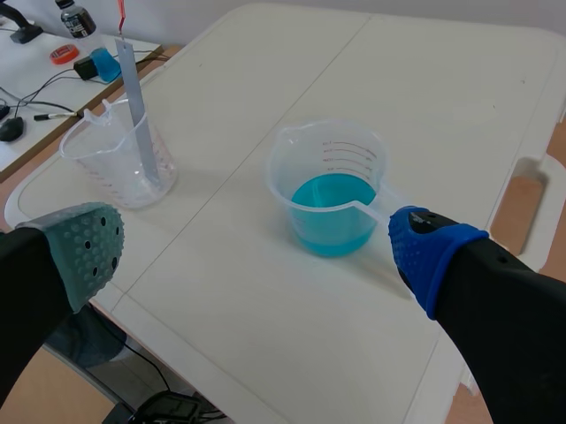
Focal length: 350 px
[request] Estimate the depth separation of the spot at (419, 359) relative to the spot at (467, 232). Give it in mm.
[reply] about 154 millimeters
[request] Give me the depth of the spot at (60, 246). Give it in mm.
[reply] about 87 millimeters
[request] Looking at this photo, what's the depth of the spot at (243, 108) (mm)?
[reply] about 453 millimeters
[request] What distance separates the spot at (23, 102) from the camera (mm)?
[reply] about 1016 millimeters
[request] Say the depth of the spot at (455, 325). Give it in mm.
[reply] about 88 millimeters
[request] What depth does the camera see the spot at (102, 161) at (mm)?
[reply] about 304 millimeters
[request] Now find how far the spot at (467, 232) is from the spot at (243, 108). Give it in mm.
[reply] about 406 millimeters
